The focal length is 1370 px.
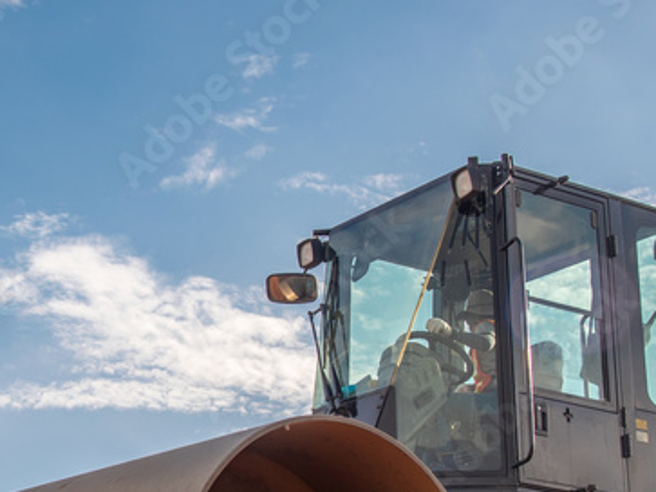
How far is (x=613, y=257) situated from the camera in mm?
6907

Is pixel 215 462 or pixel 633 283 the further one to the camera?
pixel 633 283

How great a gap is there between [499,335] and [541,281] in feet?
1.63

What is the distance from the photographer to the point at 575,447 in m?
6.23

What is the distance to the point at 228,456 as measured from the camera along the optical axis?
4.38 meters

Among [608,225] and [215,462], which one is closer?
[215,462]

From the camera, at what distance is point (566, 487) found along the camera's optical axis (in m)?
6.10

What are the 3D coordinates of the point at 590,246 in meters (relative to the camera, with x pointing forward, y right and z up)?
(6.84, 1.23, -0.02)

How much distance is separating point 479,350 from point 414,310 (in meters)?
0.40

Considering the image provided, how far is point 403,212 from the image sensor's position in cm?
676

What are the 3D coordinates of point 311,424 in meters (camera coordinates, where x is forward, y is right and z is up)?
(4.78, -0.06, -0.62)

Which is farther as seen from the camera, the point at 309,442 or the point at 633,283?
the point at 633,283

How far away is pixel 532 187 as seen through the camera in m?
6.62

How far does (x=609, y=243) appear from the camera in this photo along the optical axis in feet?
22.7

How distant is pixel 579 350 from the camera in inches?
257

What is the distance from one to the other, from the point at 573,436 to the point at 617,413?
374mm

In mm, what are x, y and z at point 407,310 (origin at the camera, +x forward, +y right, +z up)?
(6472, 360, -303)

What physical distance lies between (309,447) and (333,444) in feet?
0.37

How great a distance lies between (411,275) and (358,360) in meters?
0.47

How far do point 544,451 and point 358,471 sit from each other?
120 cm

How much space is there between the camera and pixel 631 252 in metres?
7.01
